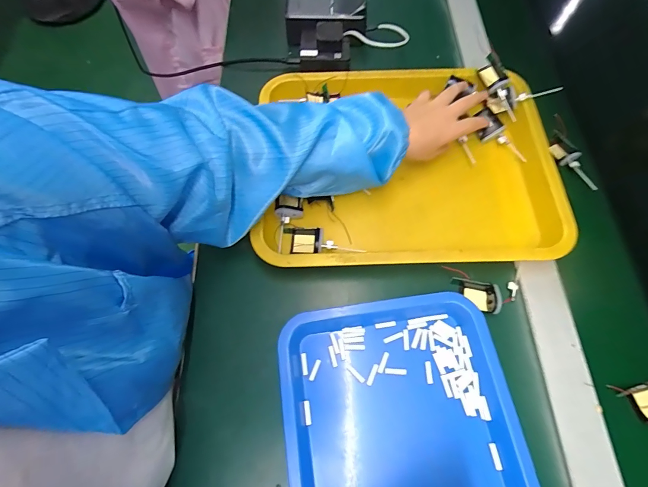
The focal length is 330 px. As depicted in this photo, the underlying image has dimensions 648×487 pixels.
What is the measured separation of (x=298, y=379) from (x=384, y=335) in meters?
0.107

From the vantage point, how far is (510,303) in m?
0.390

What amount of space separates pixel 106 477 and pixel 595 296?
615 mm

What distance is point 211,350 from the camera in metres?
0.378

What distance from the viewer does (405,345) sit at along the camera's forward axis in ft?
1.220

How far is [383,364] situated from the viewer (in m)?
0.363

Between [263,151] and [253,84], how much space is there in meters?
0.312

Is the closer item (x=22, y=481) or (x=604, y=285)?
(x=22, y=481)

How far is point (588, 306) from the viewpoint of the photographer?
49.5cm

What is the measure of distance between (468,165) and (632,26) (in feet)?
2.635

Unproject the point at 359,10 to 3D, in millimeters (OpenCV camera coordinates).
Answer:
(57, -367, 525)

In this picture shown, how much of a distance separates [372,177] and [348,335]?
0.606 feet

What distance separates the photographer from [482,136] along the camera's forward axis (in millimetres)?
474

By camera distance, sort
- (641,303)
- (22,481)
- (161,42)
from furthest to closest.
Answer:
(161,42), (641,303), (22,481)

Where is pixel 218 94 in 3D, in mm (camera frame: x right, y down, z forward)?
(-105, -148, 331)

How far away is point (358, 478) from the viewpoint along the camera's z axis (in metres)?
0.329

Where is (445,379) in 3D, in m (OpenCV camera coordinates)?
(0.131, 0.146, 0.358)

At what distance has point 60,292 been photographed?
183 millimetres

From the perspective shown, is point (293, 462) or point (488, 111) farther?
point (488, 111)

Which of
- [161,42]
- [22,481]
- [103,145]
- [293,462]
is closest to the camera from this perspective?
[22,481]

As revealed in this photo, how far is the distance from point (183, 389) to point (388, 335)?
231 millimetres

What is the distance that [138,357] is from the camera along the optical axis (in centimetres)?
24.9

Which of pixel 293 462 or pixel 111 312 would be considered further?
pixel 293 462
